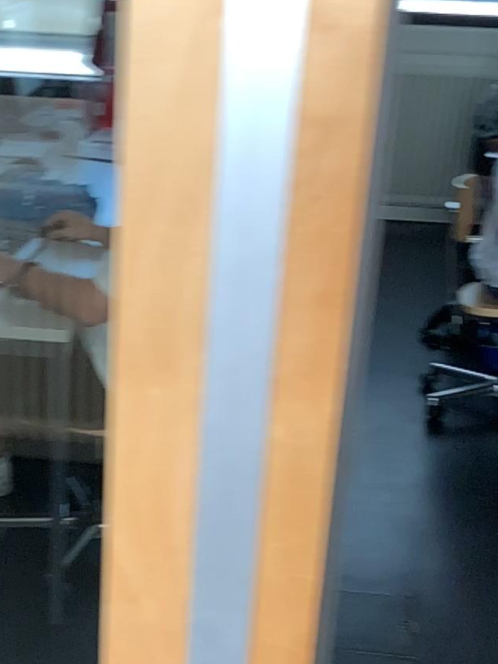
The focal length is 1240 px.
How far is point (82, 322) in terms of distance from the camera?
268 cm

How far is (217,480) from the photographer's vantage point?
0.68 meters

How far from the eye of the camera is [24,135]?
14.4 ft

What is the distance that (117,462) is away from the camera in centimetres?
68

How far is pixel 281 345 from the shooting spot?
0.67 meters

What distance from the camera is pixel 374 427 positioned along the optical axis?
167 inches

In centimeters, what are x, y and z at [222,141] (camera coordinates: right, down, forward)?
(-1, -10, 65)

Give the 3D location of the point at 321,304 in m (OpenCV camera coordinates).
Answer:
(0.04, -0.01, 0.66)

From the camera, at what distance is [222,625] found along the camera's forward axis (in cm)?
72

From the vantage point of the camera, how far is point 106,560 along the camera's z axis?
73 cm

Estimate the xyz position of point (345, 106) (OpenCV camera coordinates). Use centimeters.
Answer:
(5, -11, 63)

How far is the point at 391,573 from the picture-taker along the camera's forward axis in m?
3.19
